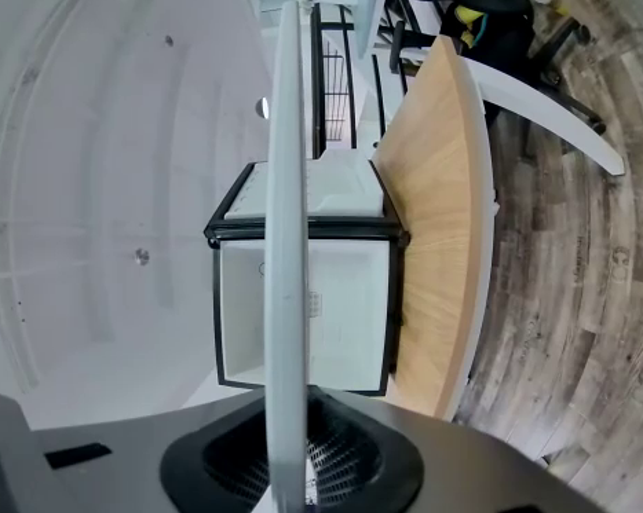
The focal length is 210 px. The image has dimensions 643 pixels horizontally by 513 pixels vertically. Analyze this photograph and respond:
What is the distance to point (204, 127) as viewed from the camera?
10.918 feet

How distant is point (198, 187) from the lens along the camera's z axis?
3.30 metres

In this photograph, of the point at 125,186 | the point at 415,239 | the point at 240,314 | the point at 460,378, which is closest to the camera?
the point at 460,378

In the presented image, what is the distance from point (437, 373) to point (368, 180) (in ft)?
1.38

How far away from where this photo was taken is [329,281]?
643 mm

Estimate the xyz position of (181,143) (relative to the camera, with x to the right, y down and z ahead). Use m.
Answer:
(-2.263, -1.951, 2.846)

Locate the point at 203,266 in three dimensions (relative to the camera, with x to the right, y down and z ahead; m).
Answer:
(-2.100, 0.138, 3.357)

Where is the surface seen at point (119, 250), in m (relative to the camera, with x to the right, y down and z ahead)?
(-2.401, -0.137, 1.847)

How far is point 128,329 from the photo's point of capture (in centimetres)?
183.6

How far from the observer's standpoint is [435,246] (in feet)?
1.14

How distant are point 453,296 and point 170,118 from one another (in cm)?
414.6

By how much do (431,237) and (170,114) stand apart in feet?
13.44

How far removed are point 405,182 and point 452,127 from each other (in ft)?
0.70

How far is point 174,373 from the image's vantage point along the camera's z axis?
1440 mm

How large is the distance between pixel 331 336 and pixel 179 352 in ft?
6.62

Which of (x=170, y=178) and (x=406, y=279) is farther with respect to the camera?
(x=170, y=178)

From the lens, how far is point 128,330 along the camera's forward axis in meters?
1.83

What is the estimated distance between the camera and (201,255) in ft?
10.98

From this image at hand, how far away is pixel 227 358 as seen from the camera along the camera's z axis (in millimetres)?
452

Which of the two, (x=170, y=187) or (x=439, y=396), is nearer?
(x=439, y=396)

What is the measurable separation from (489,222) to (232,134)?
5.13m

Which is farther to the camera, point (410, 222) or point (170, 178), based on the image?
point (170, 178)

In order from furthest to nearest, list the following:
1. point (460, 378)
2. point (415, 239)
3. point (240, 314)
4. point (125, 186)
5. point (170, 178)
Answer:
point (170, 178), point (125, 186), point (240, 314), point (415, 239), point (460, 378)
